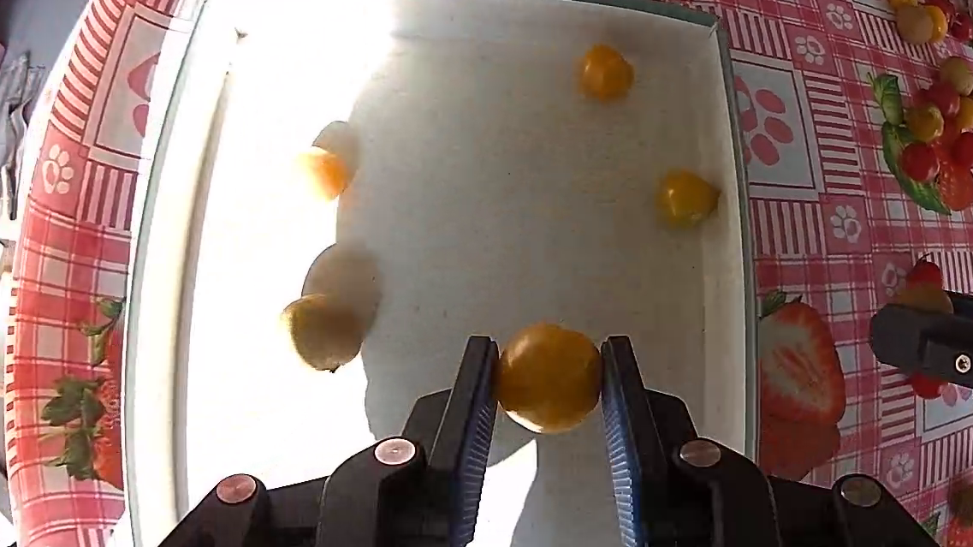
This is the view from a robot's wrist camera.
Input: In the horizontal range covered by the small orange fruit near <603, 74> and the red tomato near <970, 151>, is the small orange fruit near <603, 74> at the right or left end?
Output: Left
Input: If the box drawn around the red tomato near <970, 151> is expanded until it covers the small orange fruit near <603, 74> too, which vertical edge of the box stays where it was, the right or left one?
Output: Right
